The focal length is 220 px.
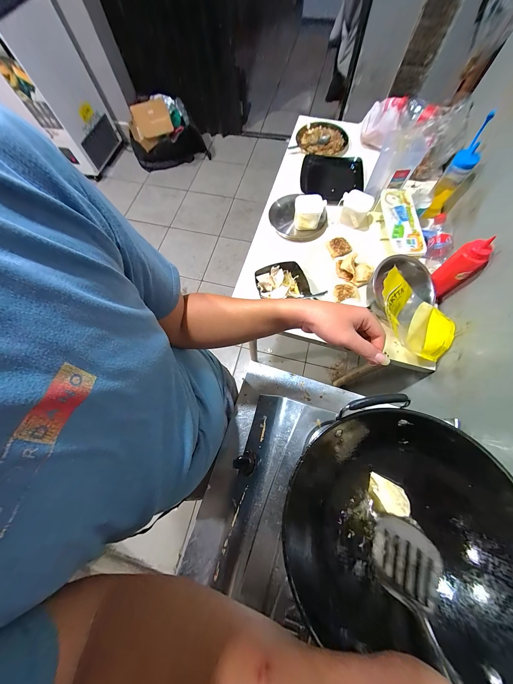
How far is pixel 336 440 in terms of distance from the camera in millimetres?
411

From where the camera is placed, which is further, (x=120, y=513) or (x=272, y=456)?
(x=272, y=456)

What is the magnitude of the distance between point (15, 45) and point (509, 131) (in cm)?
277.8

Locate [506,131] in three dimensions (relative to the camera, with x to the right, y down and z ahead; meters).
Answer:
(0.634, -0.534, 0.571)

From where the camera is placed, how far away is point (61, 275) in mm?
165

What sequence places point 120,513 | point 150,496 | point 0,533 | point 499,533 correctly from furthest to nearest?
point 499,533 → point 150,496 → point 120,513 → point 0,533

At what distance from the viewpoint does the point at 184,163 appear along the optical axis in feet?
6.341

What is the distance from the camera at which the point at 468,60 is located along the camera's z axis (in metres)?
1.052

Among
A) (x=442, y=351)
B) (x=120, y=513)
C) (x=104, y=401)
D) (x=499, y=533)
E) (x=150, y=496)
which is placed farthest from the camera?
(x=442, y=351)

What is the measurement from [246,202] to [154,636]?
6.818 feet

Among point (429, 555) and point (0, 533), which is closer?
point (0, 533)

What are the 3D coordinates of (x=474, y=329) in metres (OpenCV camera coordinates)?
(0.507, -0.029, 0.521)

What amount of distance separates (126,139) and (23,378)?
2614 millimetres

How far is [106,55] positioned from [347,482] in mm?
2742

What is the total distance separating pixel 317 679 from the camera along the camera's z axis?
0.507 feet

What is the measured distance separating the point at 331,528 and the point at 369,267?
645mm

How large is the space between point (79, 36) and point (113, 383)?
8.308 ft

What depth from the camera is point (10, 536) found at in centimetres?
13.7

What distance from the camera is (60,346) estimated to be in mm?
159

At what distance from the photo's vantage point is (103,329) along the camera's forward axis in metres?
0.187

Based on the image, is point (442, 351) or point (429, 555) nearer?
point (429, 555)

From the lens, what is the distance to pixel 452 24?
1147 mm

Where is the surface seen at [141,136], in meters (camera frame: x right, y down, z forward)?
(-0.890, -1.582, 1.731)
